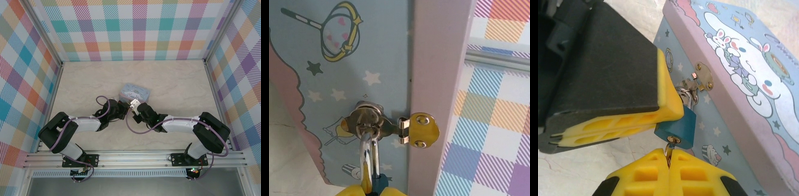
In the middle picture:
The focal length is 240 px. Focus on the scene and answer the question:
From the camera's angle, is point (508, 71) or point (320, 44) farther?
point (508, 71)

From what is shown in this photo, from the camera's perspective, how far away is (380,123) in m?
0.098

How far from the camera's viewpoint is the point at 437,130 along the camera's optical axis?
96 mm

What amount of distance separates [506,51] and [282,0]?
2.586 ft

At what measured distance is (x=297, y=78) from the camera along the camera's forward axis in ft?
0.303

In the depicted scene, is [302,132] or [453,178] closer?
[302,132]

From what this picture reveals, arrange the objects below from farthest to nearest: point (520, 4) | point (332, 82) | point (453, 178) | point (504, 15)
point (453, 178) > point (504, 15) > point (520, 4) > point (332, 82)

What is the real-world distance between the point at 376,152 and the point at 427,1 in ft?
0.206

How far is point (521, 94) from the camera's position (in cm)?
75.7

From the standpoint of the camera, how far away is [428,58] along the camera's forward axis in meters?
0.076

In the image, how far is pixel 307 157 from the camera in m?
0.181

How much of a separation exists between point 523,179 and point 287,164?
673 mm

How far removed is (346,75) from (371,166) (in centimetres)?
3.8

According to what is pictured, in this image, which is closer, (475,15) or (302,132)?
(302,132)

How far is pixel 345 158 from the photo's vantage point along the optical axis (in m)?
0.130

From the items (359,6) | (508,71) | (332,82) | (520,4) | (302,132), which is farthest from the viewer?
(508,71)

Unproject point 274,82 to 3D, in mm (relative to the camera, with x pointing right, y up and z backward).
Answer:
(-54, 7, -97)

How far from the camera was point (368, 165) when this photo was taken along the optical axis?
0.093 m

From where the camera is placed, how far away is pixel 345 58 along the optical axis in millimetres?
81

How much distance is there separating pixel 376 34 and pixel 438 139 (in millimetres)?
52

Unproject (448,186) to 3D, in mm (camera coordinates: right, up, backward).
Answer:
(139, -254, -682)

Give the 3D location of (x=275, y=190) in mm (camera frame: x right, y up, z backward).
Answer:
(-87, -65, -154)

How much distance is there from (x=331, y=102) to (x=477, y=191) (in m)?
0.669
